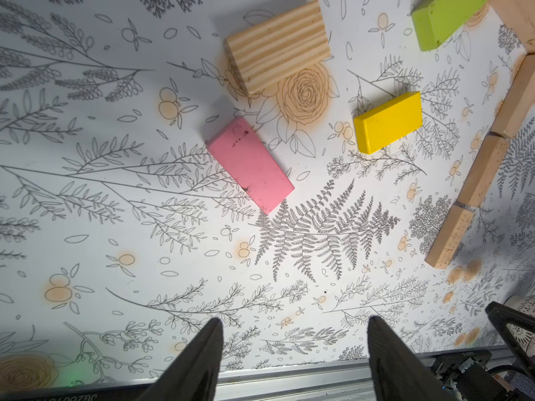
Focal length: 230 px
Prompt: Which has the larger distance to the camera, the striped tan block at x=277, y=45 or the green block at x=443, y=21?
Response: The green block

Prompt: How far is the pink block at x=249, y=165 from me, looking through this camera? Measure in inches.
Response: 5.8 inches

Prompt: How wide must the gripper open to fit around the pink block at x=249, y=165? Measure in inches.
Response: 1.1 inches

